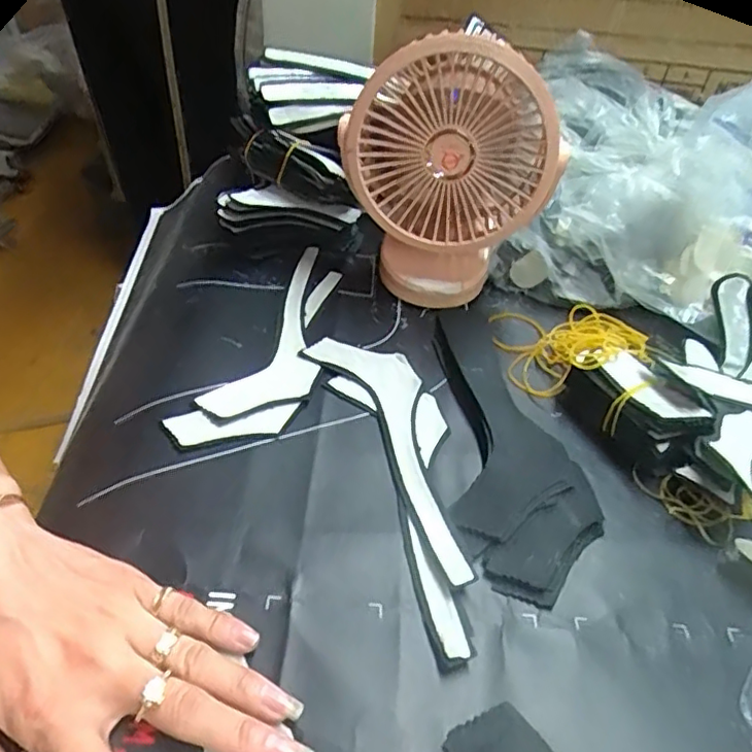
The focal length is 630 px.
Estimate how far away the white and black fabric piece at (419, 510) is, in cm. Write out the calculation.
Endpoints: (322, 338), (464, 663)
Real size ≈ 19.4 cm
Apparent size = √((464 - 322)² + (663 - 338)²) = 355 px
Distance from the camera = focal length · real size / apparent size = 630 · 19.4 / 355 = 34.4 cm
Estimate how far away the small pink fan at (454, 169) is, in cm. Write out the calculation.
Endpoints: (450, 31), (450, 308)
Real size ≈ 18.5 cm
Apparent size = 308 - 31 = 277 px
Distance from the camera = focal length · real size / apparent size = 630 · 18.5 / 277 = 42.1 cm
